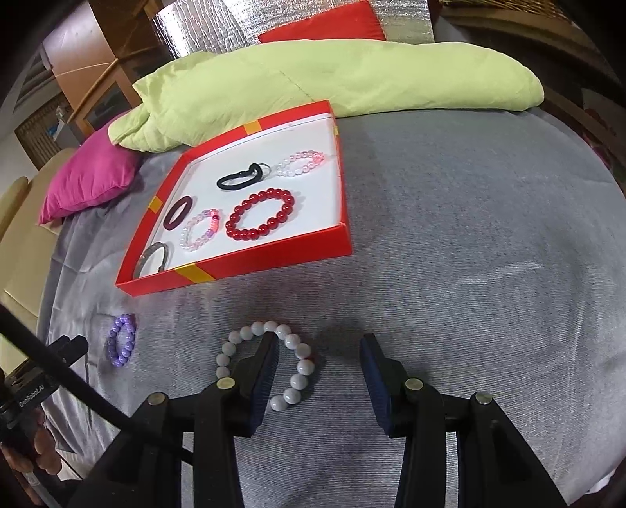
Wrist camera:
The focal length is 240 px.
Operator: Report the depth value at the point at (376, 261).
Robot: Maybe 15.8cm.
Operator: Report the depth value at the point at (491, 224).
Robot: Maybe 14.7cm.
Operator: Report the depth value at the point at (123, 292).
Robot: Maybe 23.4cm.
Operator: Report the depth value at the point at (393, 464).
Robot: Maybe 9.3cm.
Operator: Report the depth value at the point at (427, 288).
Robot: Maybe 13.8cm.
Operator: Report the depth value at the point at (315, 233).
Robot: Maybe 14.7cm.
